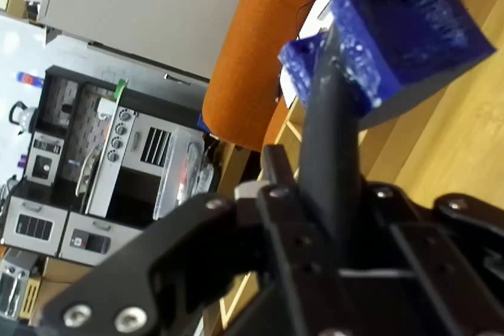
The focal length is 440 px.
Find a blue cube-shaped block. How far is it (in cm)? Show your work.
Position in the image: (408, 23)
Edge pixels: (340, 54), (465, 9)
Size in the image = √((465 - 340)² + (54 - 9)²) = 133 px
True size ≈ 4.1 cm
Depth = focal length × true size / size in the image = 440 × 4.1 / 133 = 13.6 cm
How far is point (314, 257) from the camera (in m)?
0.09
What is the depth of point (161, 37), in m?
1.20
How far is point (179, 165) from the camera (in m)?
1.89
